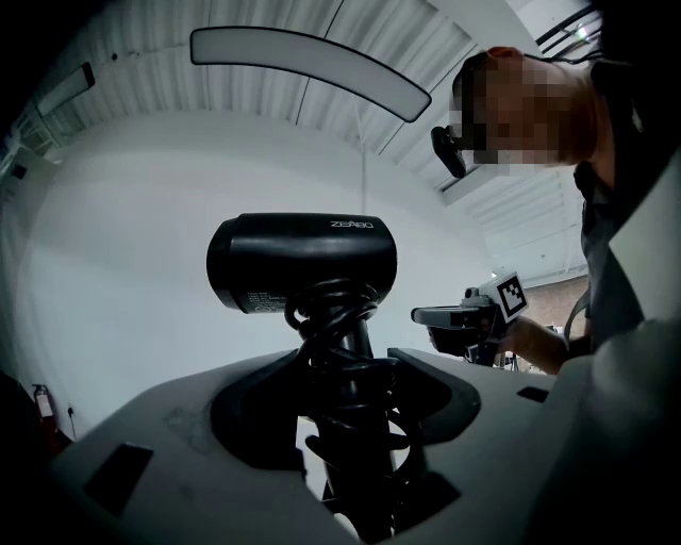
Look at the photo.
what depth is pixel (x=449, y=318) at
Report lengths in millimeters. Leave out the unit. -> 206
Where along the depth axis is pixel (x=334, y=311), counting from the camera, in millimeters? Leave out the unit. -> 98
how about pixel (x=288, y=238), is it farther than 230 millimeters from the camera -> No.
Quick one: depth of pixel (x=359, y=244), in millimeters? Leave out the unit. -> 102
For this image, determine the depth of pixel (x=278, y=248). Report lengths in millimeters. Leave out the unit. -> 96
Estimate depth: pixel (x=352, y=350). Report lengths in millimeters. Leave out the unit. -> 90
